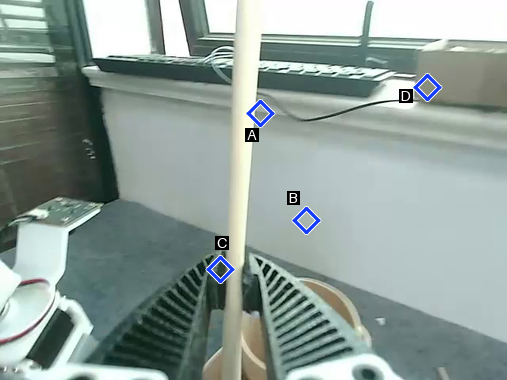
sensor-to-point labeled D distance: 37.9 cm
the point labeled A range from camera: 50.1 cm
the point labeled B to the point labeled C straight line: 41.9 cm
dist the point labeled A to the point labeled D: 21.6 cm
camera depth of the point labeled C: 11.7 cm
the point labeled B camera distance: 52.8 cm
